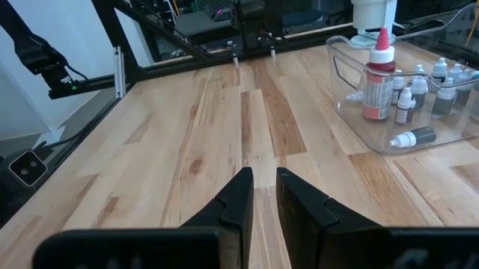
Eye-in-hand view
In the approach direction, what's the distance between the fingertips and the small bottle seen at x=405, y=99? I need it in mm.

Looks like 207 millimeters.

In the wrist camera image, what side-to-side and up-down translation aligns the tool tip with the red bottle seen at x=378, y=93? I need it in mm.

About 158 millimeters to the right and 0 millimeters up.

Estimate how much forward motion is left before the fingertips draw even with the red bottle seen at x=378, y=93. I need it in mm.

Roughly 201 millimeters.

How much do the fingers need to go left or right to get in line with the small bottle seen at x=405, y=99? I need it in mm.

Roughly 198 millimeters to the right for the small bottle seen at x=405, y=99.

